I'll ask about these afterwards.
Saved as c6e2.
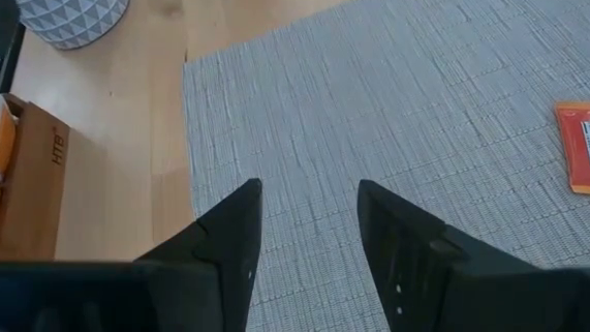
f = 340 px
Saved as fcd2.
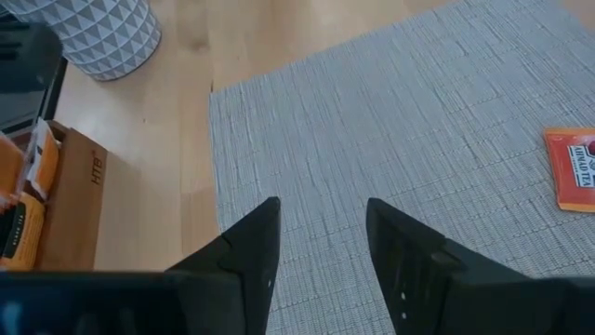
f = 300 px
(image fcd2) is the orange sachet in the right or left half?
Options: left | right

right

